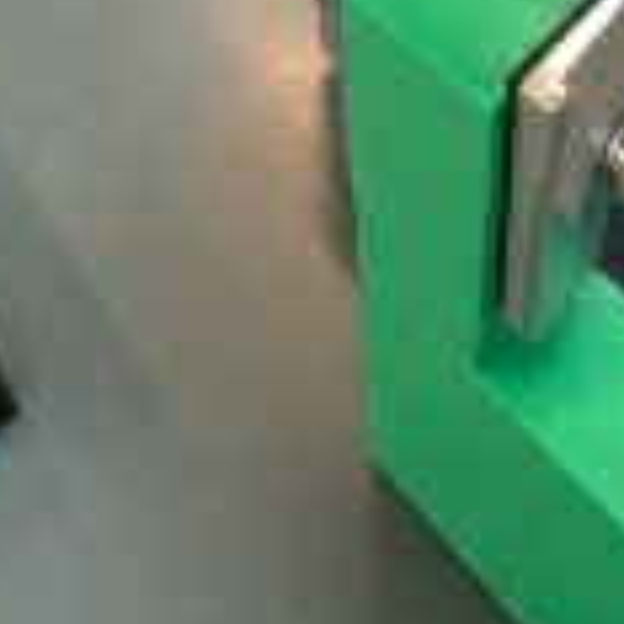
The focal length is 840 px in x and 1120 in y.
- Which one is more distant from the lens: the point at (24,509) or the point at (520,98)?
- the point at (24,509)
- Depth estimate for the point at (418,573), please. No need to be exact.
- approximately 7 inches
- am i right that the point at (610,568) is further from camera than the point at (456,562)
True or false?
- false
